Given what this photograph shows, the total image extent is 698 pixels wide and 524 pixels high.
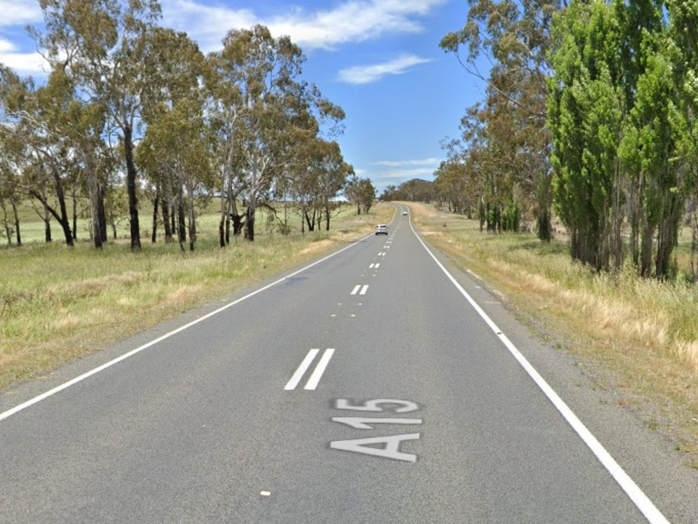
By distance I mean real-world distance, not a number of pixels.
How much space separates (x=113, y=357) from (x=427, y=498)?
6164mm

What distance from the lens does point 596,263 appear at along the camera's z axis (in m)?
18.8

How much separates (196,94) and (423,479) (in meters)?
36.5

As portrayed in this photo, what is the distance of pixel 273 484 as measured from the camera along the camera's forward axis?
13.4ft

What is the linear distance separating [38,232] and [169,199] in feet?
146

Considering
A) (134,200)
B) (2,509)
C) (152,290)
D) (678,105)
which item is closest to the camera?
(2,509)

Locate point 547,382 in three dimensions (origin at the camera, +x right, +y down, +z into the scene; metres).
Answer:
(2.51, 1.52, 6.73)

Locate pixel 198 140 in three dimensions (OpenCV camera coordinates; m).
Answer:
(-9.88, -7.94, 35.37)

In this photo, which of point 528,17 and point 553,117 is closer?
point 553,117

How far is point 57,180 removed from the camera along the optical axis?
133 ft

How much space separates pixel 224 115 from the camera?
39.6m

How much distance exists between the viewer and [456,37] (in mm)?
29414

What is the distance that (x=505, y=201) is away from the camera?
183ft

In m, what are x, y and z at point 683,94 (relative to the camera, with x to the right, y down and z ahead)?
(7.53, -3.75, 11.90)

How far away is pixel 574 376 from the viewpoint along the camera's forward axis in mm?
6994

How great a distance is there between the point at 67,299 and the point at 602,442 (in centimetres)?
1403

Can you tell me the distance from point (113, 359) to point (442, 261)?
833 inches

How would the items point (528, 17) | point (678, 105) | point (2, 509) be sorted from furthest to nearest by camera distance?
1. point (528, 17)
2. point (678, 105)
3. point (2, 509)

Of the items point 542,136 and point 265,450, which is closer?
point 265,450

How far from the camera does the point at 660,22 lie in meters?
15.6

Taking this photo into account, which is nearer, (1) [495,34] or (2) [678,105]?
(2) [678,105]

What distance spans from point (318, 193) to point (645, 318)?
2561 inches

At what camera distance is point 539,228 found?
43537 millimetres
